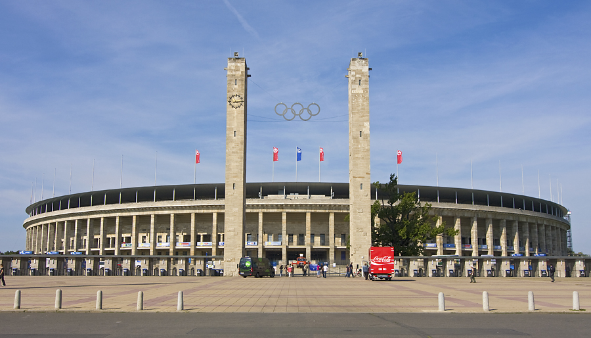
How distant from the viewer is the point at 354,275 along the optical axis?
58969 millimetres

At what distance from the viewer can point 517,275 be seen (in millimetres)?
60156

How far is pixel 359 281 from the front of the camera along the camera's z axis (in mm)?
46906

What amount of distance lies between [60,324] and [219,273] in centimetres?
4595

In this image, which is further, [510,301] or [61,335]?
[510,301]

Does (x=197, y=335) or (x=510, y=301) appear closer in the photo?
(x=197, y=335)

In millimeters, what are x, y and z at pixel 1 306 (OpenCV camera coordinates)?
(-12562, 5853, 21234)

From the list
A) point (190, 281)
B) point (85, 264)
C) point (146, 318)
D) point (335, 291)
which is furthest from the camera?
point (85, 264)

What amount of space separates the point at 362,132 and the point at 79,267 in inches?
1530

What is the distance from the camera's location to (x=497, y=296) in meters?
27.8

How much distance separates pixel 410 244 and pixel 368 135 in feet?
48.1

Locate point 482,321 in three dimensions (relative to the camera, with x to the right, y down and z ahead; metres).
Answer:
(6.36, 5.18, 16.86)

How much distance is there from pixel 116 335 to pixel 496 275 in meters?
55.0

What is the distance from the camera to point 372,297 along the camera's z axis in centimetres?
2664

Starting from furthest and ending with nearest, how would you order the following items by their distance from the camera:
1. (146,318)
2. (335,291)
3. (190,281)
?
(190,281), (335,291), (146,318)

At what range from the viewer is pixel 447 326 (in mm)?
15648

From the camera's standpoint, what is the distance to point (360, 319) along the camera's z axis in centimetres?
1742

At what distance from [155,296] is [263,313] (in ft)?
34.6

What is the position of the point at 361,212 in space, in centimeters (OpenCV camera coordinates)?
(813, 538, 6122)

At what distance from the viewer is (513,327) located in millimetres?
15484

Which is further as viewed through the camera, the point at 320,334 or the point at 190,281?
the point at 190,281

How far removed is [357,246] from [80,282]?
3174 cm

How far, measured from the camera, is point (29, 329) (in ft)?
49.2
